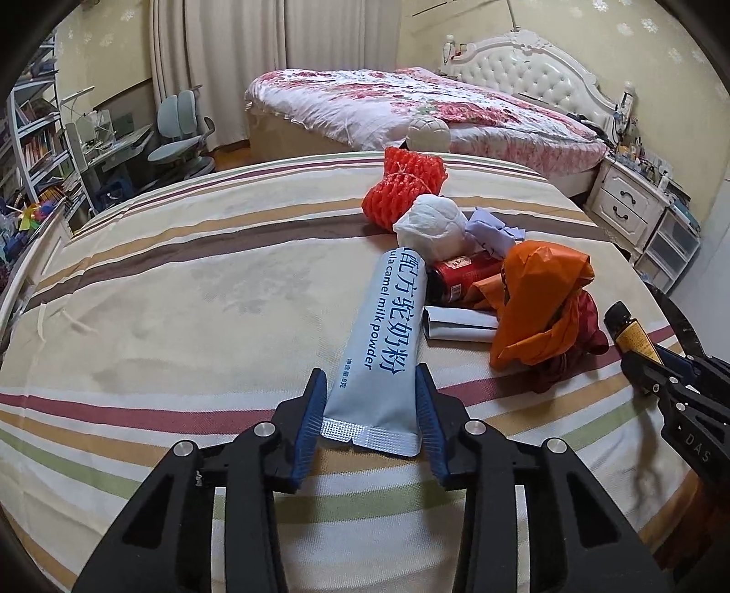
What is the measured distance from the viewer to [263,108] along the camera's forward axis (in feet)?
3.533

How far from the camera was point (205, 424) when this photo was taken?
108 millimetres

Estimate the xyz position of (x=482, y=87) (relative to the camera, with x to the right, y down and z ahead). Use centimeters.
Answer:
(84.0, -162.6, 147.9)

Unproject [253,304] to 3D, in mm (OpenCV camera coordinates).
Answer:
(-69, -1, 158)

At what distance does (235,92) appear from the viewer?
1.728m

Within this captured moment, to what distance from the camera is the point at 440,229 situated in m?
0.142

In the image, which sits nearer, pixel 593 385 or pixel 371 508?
pixel 371 508

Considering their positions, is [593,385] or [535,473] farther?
[593,385]

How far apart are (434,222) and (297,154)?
1.091 meters

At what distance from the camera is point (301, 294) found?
163 mm

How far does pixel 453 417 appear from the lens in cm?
8.4

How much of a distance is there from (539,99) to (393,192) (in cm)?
243.3

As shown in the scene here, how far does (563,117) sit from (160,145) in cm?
294.0

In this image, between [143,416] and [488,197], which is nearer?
[143,416]

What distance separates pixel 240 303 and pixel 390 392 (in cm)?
10.5

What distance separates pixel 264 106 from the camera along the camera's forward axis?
104.8cm

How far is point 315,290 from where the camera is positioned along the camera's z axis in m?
0.165

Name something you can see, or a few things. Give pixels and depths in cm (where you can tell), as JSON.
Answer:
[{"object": "grey-blue milk powder pouch", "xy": [388, 329], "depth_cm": 12.1}, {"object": "white paper wad", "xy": [431, 226], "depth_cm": 14.1}, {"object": "orange bag", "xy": [539, 292], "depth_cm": 10.0}, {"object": "striped table", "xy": [183, 292], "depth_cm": 16.3}, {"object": "red can", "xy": [456, 274], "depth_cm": 14.5}, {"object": "red foam net", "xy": [404, 192]}]
